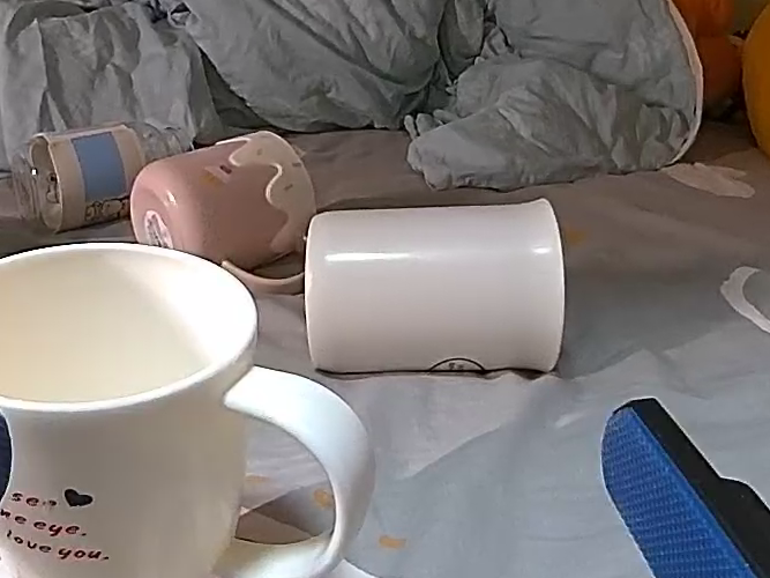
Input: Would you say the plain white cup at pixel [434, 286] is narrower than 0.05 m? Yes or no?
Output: no
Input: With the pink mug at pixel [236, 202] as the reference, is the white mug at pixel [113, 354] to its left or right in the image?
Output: left
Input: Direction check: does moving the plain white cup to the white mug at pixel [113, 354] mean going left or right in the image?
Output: left
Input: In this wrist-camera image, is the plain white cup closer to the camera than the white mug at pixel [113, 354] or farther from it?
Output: farther
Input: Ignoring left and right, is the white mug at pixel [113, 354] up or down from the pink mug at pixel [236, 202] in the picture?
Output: down
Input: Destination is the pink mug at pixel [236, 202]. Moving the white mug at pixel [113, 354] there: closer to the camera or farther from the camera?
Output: farther
